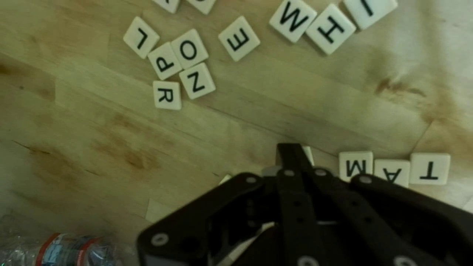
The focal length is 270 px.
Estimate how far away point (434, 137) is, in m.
0.15
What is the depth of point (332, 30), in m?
0.14
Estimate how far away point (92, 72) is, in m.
0.20
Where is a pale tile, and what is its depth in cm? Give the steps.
Position in the image: (142, 37)
Edges: (129, 27), (152, 48)
Span in pixels = sqrt((152 - 129)^2 + (48 - 27)^2) = 31 px
True span: about 2.0 cm
Distance from the camera = focal length * true span / span in pixels = 270 * 2.0 / 31 = 17.4 cm
